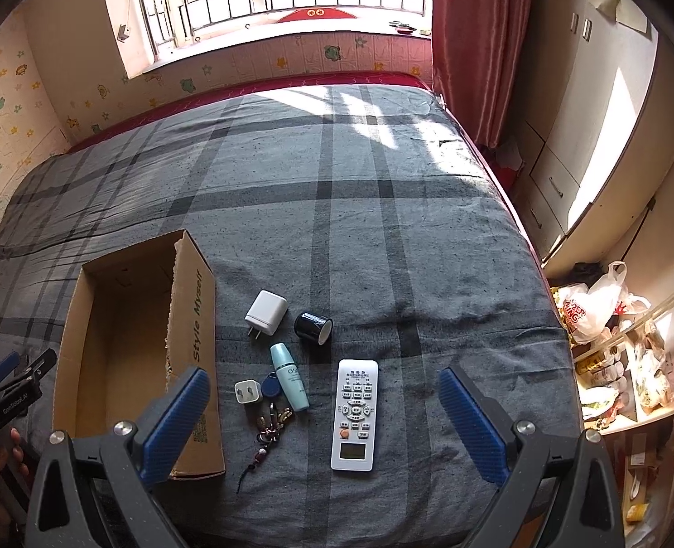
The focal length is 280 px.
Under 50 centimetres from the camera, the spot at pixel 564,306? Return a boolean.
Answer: false
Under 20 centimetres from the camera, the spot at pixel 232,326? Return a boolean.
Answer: false
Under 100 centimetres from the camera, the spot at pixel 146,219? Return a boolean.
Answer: true
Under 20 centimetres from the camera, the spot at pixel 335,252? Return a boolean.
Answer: false
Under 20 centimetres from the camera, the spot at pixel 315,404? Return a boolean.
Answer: false
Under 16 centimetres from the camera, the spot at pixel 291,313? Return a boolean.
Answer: false
